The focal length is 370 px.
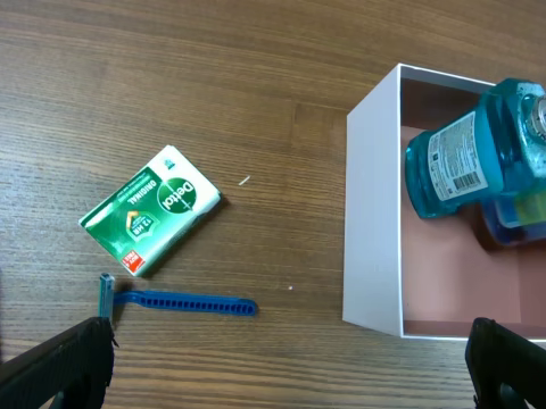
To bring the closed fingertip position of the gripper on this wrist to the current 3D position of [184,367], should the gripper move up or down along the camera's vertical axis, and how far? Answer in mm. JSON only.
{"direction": "down", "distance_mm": 89}

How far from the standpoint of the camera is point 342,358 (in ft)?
1.00

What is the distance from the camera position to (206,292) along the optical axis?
0.29 metres

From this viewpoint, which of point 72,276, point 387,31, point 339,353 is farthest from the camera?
point 387,31

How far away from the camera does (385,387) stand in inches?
12.08

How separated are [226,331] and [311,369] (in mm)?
76

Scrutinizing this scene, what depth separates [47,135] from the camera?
0.29 meters

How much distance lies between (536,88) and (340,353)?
242 mm

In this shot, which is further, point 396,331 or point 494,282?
point 494,282

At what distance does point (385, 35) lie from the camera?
37.8 cm

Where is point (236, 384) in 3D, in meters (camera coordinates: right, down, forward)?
(-0.028, 0.139, 0.284)

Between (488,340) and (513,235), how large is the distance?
0.24m

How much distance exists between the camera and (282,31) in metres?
0.35

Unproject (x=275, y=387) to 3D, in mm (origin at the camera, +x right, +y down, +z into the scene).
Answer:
(2, 145, 290)

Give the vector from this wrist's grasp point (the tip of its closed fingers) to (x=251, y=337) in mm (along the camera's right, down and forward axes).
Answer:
(-20, 72, 199)

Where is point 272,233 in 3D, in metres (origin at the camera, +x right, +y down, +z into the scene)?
(0.000, 0.025, 0.313)

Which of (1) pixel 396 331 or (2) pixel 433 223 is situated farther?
(2) pixel 433 223

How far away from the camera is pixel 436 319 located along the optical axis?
1.070 feet

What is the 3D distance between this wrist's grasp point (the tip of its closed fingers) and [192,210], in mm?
195

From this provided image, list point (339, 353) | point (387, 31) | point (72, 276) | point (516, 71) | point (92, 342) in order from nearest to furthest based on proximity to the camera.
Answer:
point (92, 342)
point (72, 276)
point (339, 353)
point (387, 31)
point (516, 71)

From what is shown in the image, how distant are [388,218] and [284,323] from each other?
123mm

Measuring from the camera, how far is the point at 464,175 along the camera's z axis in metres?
0.27

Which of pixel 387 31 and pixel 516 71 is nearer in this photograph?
pixel 387 31

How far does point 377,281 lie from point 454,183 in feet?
0.34

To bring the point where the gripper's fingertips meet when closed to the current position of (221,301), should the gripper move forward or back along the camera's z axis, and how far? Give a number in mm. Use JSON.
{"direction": "forward", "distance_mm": 195}

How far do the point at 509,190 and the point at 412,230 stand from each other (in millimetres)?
108

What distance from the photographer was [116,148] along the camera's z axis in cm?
30.1
